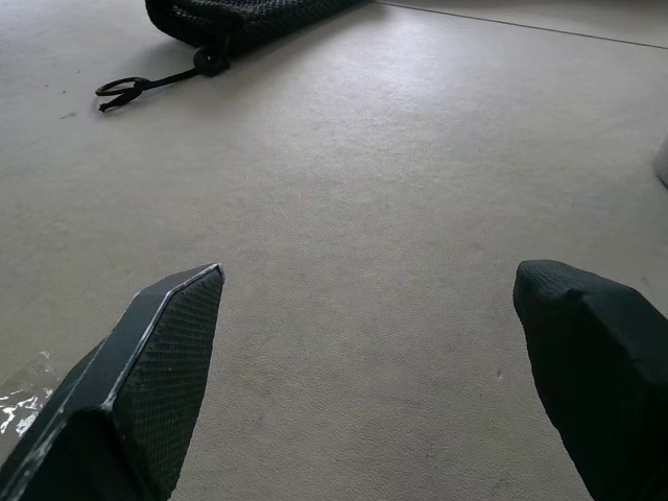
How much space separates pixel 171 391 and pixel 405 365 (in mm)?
67

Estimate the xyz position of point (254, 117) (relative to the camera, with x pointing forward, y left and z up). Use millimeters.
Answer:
(204, 36, 66)

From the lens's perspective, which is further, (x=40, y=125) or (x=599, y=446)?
(x=40, y=125)

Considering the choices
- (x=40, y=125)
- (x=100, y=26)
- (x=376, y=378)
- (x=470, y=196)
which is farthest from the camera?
(x=100, y=26)

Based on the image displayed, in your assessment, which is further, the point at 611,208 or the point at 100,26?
the point at 100,26

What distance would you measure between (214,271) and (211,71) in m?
0.18

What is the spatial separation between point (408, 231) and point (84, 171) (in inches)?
5.83

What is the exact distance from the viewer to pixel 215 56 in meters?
0.24

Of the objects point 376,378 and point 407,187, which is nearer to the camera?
point 376,378

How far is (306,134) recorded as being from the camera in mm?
192

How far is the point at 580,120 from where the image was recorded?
0.18 metres

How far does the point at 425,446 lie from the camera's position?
0.10 meters

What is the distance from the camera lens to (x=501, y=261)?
135 millimetres

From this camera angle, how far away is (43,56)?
0.28m

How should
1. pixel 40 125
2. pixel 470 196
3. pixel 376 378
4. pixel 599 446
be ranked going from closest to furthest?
pixel 599 446 < pixel 376 378 < pixel 470 196 < pixel 40 125

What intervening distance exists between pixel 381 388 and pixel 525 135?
132mm

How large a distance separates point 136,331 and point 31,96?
0.823ft

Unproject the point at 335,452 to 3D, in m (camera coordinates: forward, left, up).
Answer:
(0.102, -0.002, -0.050)

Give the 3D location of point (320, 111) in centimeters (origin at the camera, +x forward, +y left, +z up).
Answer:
(20.3, 0.3, 6.9)

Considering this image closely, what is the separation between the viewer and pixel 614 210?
147 mm

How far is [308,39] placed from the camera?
0.26 meters

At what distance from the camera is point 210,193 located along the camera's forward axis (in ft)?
0.56

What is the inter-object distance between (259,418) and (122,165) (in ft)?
0.45
